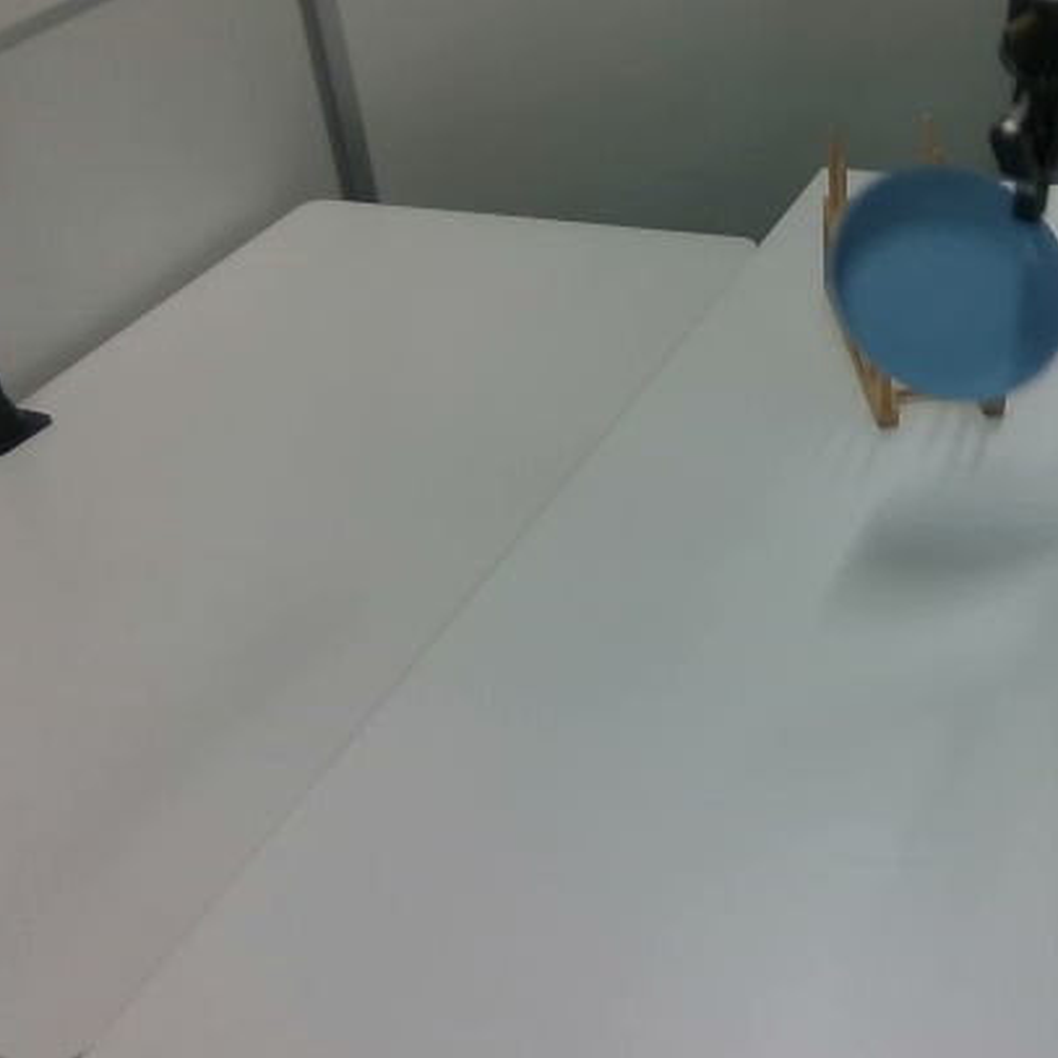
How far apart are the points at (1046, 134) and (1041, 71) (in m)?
0.058
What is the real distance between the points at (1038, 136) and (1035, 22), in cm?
8.7
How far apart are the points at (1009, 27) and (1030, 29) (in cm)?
2.3
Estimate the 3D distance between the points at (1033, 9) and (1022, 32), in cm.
2.0
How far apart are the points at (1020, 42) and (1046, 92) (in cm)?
4.1
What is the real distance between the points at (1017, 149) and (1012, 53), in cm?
6.8
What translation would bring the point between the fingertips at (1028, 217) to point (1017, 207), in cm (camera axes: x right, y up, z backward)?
-1.1, 0.4, 1.7
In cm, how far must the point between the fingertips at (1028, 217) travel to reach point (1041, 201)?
2.3
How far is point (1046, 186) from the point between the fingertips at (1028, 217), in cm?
3.1
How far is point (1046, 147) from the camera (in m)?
1.189
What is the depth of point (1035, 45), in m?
1.127
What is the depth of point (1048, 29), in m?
1.115
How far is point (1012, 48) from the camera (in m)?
1.143
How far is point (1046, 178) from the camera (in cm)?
121.7
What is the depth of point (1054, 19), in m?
1.111
